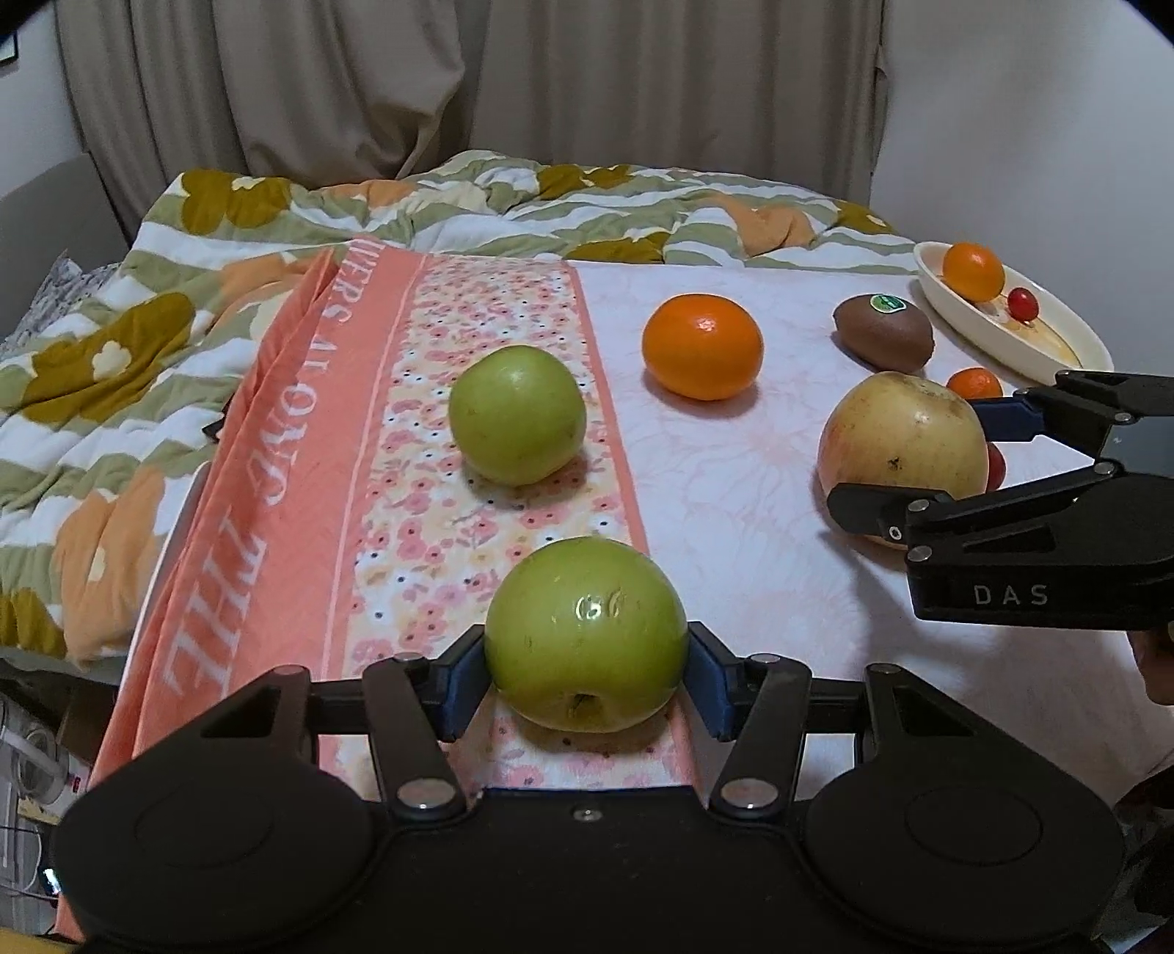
<question>Planning a pinch grasp: is the green apple at x=585, y=624 narrower than the 3cm finger gap? (yes/no)</question>
<answer>No.</answer>
<question>Please tell me the depth of the green apple at x=585, y=624 as seen from the camera. Report lengths in cm. Answer in a sentence.</question>
<answer>From where the picture was taken, the green apple at x=585, y=624 is about 12cm away.</answer>
<question>the depth at the small red fruit at x=1021, y=303, in cm? Answer in a sentence.</question>
<answer>Looking through the camera, the small red fruit at x=1021, y=303 is about 34cm away.</answer>
